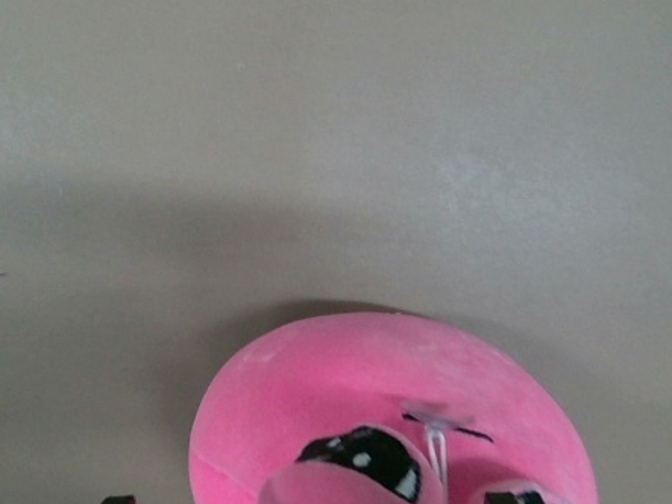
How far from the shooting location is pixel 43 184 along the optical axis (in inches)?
12.71

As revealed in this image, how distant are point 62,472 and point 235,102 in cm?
23.3

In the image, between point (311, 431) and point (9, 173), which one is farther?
point (9, 173)

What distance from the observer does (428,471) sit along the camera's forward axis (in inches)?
7.85

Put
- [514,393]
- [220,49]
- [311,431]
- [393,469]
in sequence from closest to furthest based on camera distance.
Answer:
[393,469] → [311,431] → [514,393] → [220,49]

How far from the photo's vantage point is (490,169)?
1.031 feet

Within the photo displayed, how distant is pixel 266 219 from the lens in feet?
1.051

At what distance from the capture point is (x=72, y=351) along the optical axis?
330 mm

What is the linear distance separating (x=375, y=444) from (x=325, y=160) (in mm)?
165

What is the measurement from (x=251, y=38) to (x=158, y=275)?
13.5 centimetres

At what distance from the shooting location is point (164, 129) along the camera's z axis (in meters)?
0.318

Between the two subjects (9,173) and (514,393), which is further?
(9,173)

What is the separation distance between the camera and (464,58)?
0.310 meters

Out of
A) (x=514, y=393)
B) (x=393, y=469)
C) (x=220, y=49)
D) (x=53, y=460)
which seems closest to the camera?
(x=393, y=469)

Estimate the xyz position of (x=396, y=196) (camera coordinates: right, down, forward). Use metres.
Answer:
(0.033, -0.029, 0.317)

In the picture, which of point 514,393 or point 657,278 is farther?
point 657,278

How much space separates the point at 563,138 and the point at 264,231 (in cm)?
16.7

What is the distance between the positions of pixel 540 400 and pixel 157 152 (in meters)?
0.237

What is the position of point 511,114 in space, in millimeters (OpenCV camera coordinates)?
(93, -72, 312)

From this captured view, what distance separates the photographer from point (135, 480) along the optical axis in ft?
1.098

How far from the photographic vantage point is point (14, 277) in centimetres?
32.7

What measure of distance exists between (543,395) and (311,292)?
0.438 ft

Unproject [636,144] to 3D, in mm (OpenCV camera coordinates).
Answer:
(160, -57, 311)
